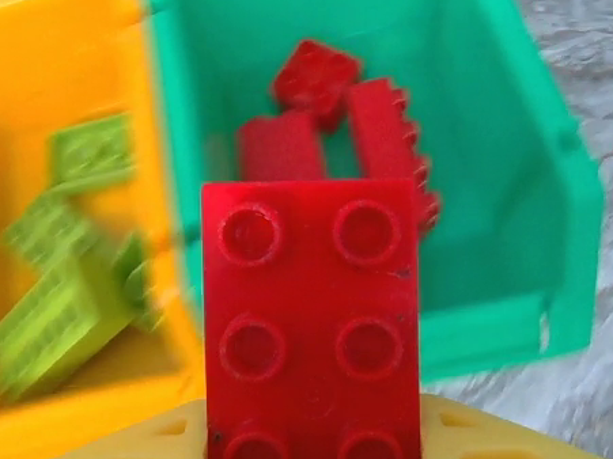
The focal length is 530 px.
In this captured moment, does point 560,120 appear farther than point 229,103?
No

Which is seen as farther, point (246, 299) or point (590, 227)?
point (590, 227)

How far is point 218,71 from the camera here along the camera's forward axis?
24.1 centimetres

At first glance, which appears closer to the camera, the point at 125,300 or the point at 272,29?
the point at 125,300

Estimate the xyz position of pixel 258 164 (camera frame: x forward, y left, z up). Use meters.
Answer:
(0.209, 0.019, 0.025)

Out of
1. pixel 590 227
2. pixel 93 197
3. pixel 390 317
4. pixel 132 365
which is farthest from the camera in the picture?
pixel 93 197

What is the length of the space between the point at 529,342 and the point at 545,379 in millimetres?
39

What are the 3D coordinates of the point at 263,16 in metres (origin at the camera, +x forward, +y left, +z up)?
(0.230, 0.019, 0.093)

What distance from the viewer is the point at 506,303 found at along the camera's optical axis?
172 millimetres

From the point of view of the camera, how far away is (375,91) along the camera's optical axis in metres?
0.215

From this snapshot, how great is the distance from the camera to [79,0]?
205 mm

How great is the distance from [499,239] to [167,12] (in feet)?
0.506

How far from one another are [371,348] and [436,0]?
0.186m

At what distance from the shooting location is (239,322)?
67 millimetres

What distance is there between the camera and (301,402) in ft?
0.221

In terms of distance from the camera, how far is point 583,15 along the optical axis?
0.813ft

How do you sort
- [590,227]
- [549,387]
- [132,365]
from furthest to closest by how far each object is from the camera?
[132,365], [549,387], [590,227]

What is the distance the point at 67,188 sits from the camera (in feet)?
0.807

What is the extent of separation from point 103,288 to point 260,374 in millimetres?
156

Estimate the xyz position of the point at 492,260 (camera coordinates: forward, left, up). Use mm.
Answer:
(217, -76, -13)

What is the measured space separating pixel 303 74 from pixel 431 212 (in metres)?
0.086

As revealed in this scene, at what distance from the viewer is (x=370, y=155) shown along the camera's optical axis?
206 mm
